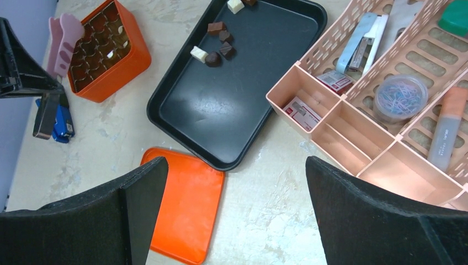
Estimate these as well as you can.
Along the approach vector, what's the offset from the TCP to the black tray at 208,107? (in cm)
about 25.9 centimetres

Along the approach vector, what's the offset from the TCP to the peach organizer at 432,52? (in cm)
about 24.4 centimetres

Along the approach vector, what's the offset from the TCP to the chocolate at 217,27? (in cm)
about 39.6 centimetres

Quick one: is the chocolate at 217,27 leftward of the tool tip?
yes

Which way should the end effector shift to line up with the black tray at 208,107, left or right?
left

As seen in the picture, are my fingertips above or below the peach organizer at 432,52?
below

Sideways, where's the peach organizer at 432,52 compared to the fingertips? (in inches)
11.7 inches to the right

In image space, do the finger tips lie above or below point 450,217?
above

